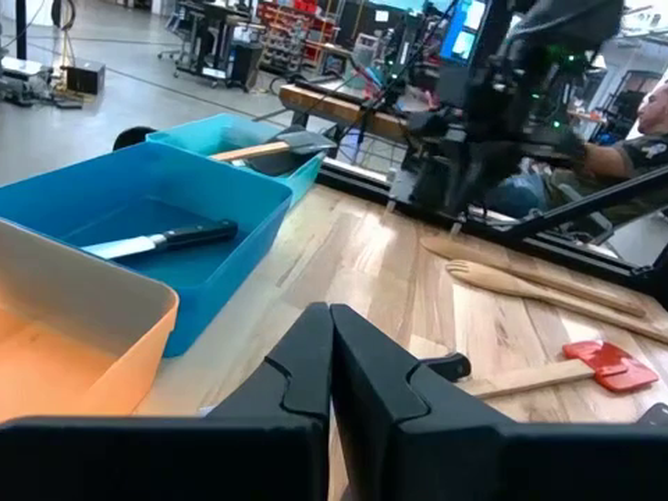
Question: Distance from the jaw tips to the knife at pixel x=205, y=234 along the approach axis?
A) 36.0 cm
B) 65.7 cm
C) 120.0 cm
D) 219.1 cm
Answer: A)

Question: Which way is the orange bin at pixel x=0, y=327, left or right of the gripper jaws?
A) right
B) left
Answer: B)

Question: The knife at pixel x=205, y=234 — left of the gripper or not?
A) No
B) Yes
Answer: B)

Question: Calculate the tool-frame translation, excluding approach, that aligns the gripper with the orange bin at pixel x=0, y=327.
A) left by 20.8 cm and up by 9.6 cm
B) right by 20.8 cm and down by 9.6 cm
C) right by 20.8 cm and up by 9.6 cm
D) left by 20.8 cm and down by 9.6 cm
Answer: D)

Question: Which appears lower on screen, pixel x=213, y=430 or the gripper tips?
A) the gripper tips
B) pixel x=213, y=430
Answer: B)

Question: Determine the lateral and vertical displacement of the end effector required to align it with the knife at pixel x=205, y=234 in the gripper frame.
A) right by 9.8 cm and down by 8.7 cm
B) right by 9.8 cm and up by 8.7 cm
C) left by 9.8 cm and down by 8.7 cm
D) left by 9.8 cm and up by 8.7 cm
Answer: C)

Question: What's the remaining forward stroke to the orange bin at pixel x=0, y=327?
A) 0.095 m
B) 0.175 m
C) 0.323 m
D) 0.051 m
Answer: B)

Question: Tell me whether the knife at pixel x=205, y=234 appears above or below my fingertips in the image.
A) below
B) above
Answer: B)

